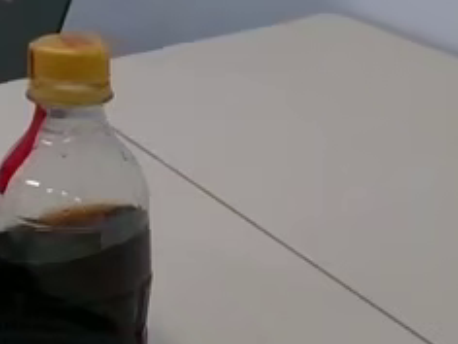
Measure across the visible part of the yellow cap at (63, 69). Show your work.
Actual span ≈ 2.9 cm
Edge pixels: (28, 69), (109, 69)
Apparent span = 109 - 28 = 81 px
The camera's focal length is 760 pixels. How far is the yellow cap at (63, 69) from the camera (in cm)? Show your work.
Depth = focal length × actual span / apparent span = 760 × 2.9 / 81 = 27.2 cm
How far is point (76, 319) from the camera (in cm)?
29.7
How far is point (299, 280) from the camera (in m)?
0.451
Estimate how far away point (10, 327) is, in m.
0.289
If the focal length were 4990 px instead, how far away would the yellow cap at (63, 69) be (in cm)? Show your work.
Depth = focal length × actual span / apparent span = 4990 × 2.9 / 81 = 178.7 cm
